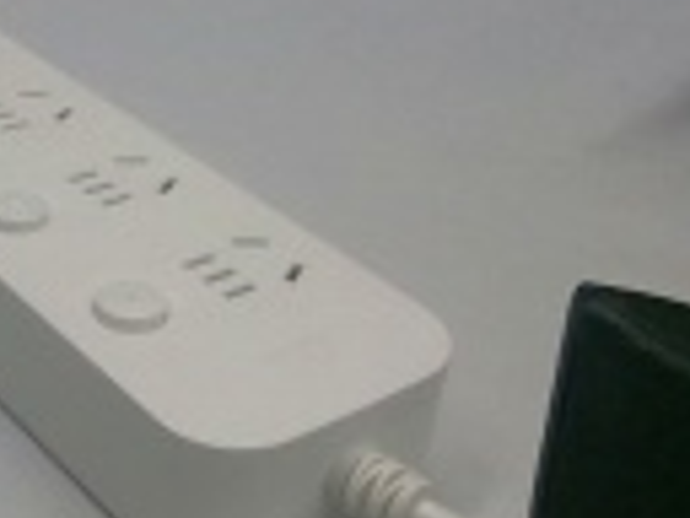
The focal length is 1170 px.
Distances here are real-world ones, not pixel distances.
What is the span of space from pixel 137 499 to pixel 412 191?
0.548 feet

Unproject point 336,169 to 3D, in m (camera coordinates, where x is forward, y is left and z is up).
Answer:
(0.359, 0.004, 0.025)

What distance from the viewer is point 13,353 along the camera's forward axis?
231 millimetres

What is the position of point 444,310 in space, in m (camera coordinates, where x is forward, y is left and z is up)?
(0.303, -0.023, -0.013)

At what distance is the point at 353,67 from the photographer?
0.425 meters

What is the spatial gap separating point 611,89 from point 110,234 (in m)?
0.237

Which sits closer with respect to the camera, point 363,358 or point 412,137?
point 363,358

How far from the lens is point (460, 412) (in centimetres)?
26.9

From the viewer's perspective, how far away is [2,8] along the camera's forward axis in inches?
17.02

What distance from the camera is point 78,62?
0.401 m

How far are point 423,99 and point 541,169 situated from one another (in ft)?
0.177

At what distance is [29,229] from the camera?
0.803 feet

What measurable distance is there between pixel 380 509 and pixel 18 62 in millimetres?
174

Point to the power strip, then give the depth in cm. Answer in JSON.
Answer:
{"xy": [99, 261], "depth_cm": 23.9}

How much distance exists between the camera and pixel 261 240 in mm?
257

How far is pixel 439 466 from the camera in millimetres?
252
